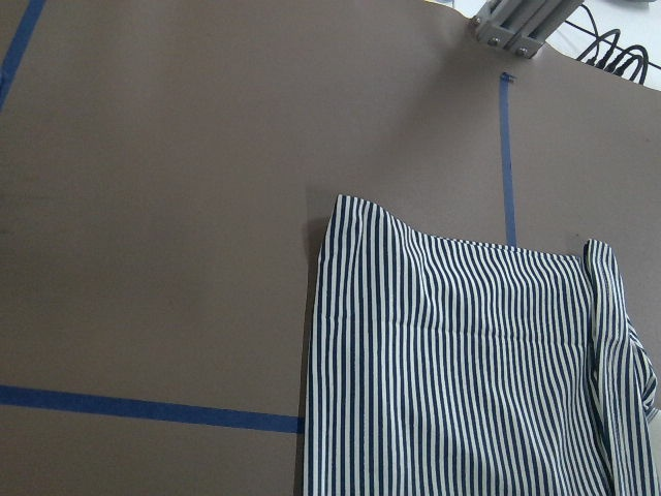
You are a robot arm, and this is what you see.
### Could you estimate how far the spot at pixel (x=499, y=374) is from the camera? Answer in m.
It's 0.362 m away.

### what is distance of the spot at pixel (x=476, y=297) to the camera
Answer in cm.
About 37.4 cm.

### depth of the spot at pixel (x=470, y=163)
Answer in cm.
It's about 42.7 cm away.

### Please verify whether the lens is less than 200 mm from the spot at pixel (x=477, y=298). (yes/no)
No

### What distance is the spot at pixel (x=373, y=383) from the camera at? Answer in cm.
The depth is 32.6 cm.

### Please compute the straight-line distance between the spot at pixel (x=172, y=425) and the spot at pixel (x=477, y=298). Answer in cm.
Roughly 23.6 cm in a straight line.

